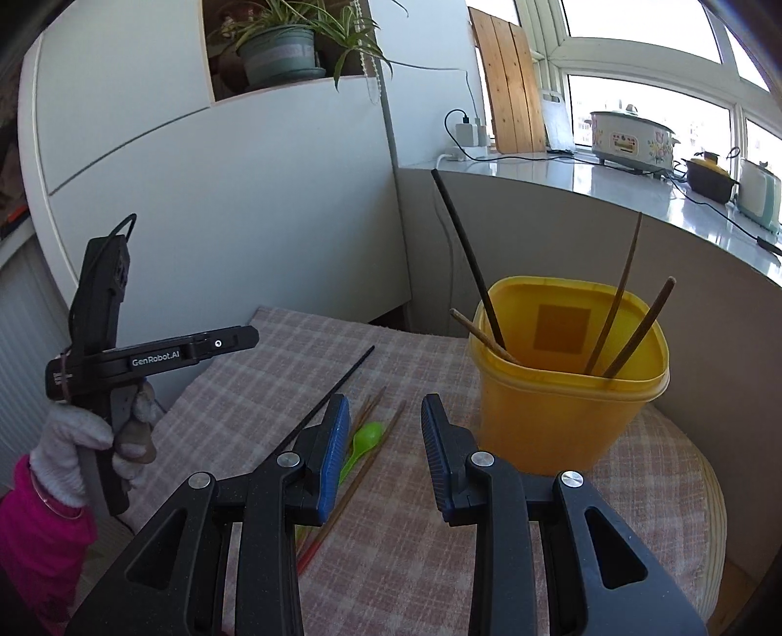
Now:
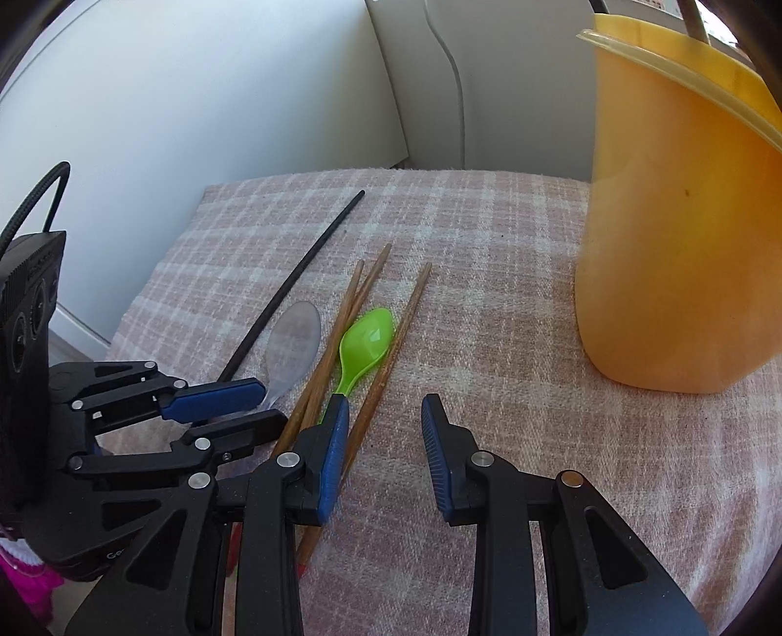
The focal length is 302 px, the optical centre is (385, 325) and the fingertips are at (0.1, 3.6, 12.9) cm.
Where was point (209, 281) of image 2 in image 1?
[268, 383]
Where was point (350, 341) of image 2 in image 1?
[358, 436]
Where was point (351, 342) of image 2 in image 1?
[359, 436]
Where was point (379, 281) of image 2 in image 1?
[377, 406]
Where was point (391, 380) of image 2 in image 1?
[378, 457]
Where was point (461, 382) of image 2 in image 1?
[412, 461]
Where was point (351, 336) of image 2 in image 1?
[359, 434]
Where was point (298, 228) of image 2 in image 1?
[330, 364]
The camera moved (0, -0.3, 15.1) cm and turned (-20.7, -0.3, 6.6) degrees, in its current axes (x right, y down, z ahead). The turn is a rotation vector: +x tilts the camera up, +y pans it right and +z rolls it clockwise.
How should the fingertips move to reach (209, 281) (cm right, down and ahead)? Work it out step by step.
Match in image 1: (268, 383)
Lens distortion: too large to triangulate
Estimated depth ≈ 22.0 cm
Right of the camera ≈ -14.8 cm
Down from the camera ≈ -3.7 cm
Offset = (right, down, depth) − fingertips = (-14.8, -3.7, 22.0) − (0.1, 3.6, 12.9) = (-14.9, -7.3, 9.1) cm
Would closing now pinch that exact spot? no
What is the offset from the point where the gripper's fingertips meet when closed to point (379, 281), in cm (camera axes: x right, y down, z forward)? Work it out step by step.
Match in image 1: (377, 406)
Lens distortion: too large to triangulate
Estimated depth ≈ 17.5 cm
Right of the camera = (x − centre x) × depth / focal length = (379 − 385) × 17.5 / 302 = -0.3 cm
Down from the camera = (y − centre y) × depth / focal length = (281 − 325) × 17.5 / 302 = -2.5 cm
Offset = (right, down, depth) − fingertips = (-0.3, -2.5, 17.5) − (0.1, 3.6, 12.9) = (-0.4, -6.1, 4.6) cm
Would closing now pinch that exact spot? no
